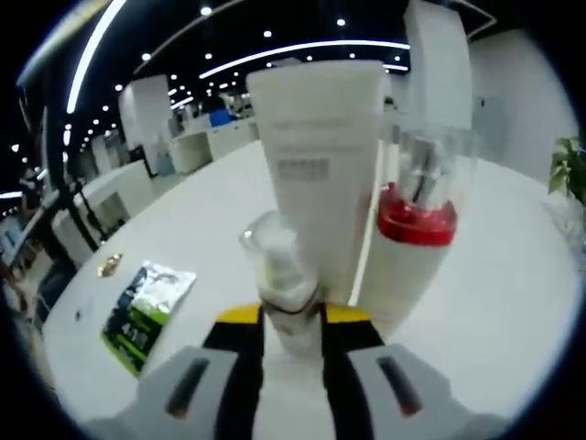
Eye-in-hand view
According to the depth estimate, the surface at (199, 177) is 558 mm from the camera.
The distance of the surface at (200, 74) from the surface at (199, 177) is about 5819 mm.
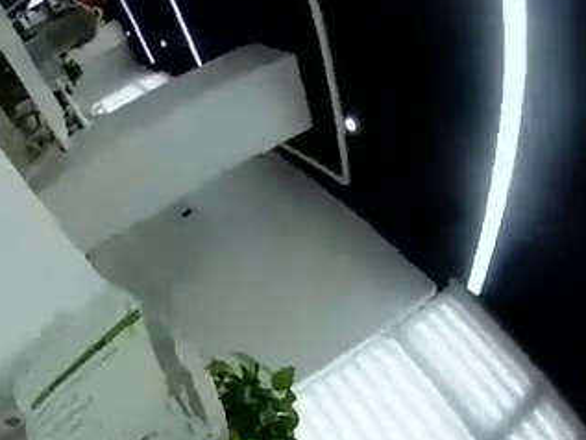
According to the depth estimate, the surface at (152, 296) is 3111 mm from the camera.
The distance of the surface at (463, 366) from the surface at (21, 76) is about 3260 mm.
